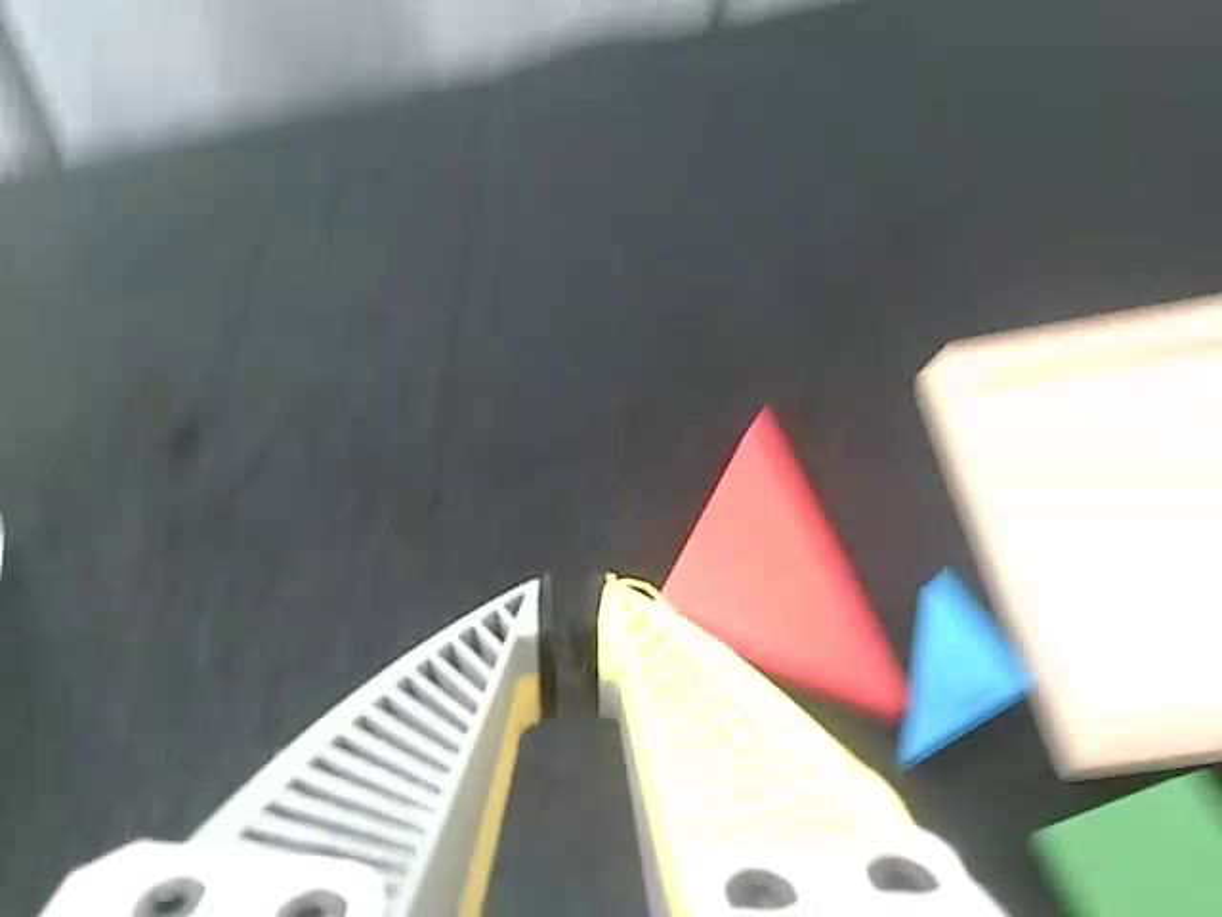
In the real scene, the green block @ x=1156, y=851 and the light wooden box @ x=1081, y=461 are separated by 10.2cm, point to point.
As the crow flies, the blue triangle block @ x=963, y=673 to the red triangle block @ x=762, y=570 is 5.6cm.
